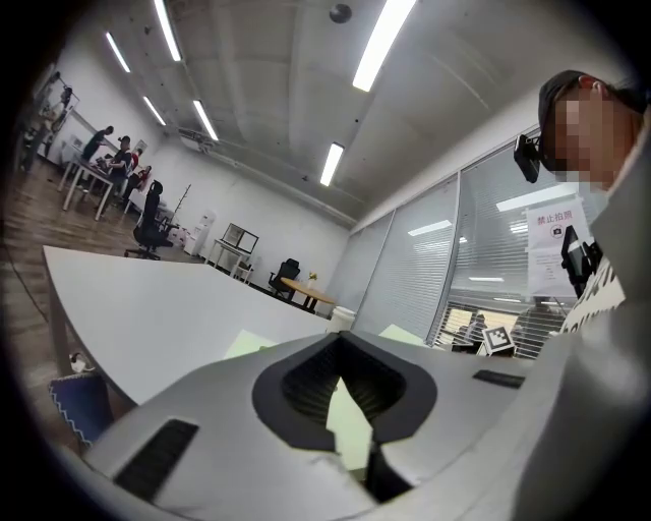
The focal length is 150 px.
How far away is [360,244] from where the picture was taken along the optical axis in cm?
316.9

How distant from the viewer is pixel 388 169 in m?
3.024

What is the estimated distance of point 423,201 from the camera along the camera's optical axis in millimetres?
1614

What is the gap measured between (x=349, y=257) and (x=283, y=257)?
1818 millimetres

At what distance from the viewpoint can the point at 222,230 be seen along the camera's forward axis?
3.689 m

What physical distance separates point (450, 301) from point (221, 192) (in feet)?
17.976

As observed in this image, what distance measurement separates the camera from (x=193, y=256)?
322.7 centimetres

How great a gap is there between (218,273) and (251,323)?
0.623 metres

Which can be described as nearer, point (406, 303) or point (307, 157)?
point (406, 303)

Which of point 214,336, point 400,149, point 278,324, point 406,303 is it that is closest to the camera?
point 214,336

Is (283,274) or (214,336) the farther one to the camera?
(283,274)

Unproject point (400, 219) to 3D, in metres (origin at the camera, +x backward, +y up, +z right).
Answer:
(-2.011, 0.532, 0.927)

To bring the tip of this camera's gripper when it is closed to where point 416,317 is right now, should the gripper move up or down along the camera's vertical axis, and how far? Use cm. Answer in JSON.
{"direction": "down", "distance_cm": 40.4}

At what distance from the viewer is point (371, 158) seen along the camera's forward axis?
9.657 ft

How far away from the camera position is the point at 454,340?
70.2 centimetres

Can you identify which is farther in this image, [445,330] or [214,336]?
[445,330]

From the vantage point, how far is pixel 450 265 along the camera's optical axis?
3.100ft

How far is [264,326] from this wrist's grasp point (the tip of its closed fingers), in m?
0.588

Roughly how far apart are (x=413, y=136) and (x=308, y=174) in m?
2.396

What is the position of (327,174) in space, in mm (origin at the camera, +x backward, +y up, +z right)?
(-2931, 1707, -137)

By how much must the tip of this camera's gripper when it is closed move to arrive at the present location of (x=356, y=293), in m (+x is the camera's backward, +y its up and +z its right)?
(-2.136, -0.490, 0.334)

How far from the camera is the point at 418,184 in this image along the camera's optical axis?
1.868 metres

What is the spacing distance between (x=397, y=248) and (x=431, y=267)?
0.668 metres

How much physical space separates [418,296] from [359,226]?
297.3 cm

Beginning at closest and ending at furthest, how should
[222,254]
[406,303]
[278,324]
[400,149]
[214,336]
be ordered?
[214,336] < [278,324] < [406,303] < [400,149] < [222,254]

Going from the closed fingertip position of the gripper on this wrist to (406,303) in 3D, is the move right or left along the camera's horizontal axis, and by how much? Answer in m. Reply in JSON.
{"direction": "right", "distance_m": 0.609}

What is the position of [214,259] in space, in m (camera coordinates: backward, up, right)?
(-3.524, -0.072, -3.219)
